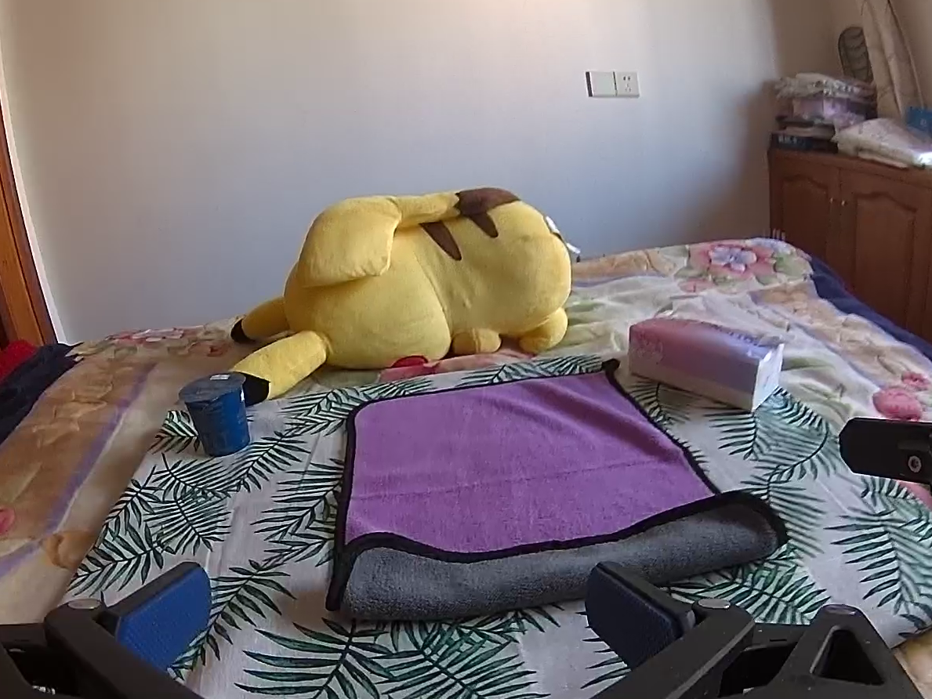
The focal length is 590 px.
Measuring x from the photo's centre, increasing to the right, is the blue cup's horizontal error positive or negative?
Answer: negative
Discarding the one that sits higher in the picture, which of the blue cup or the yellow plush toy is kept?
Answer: the blue cup
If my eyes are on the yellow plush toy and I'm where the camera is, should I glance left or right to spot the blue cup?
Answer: left
